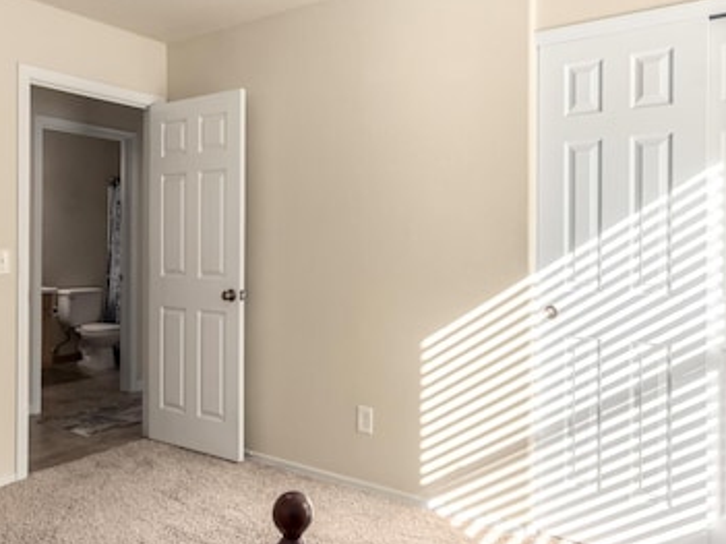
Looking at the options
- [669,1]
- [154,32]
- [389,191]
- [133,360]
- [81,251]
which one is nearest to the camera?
[669,1]

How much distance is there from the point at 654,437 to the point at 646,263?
65cm

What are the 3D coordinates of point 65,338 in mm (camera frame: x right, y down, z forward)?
(-2869, 627, 6177)

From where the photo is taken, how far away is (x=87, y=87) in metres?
3.39

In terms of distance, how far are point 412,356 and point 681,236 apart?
1.23 m

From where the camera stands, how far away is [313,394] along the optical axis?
3.30m

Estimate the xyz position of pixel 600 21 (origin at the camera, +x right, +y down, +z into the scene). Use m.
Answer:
(0.93, -0.98, 2.46)

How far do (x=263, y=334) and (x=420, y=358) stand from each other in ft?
3.18

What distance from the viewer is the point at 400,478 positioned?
303 cm

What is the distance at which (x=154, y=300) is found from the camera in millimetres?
3825

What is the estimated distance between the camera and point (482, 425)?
9.16ft

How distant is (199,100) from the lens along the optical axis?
350 centimetres

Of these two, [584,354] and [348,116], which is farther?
[348,116]

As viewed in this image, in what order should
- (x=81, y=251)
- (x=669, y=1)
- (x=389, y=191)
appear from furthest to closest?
1. (x=81, y=251)
2. (x=389, y=191)
3. (x=669, y=1)

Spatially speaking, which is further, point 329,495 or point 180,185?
point 180,185

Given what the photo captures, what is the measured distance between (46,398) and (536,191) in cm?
407

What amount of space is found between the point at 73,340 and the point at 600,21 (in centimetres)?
552

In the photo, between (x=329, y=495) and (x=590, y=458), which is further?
(x=329, y=495)

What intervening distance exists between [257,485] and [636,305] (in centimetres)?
192

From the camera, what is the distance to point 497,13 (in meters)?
2.67

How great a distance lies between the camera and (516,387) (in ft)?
8.87

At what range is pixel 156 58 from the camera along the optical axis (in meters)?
3.80

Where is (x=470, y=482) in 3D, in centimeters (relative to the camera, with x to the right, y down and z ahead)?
(46, 90, 284)
